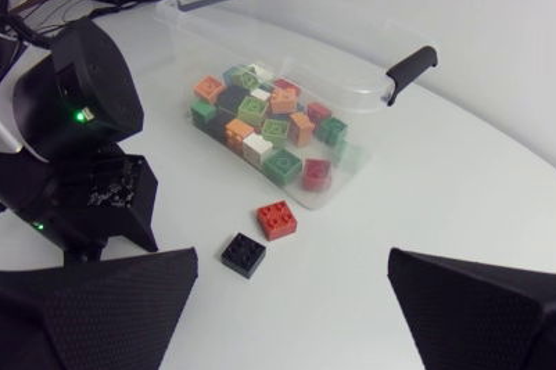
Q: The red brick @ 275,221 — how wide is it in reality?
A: About 3.7 cm, judging by the image.
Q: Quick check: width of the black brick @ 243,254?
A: Close to 3.4 cm.
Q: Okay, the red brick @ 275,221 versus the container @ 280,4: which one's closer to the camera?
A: The red brick, by the look of it.
